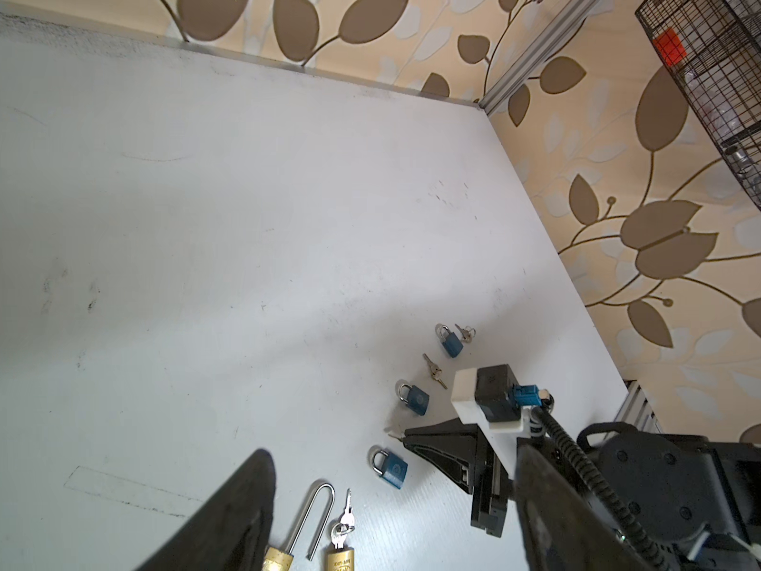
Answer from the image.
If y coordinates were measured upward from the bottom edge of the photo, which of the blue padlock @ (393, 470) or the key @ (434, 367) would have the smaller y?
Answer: The blue padlock
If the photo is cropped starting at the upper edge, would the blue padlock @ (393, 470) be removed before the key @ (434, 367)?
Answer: No
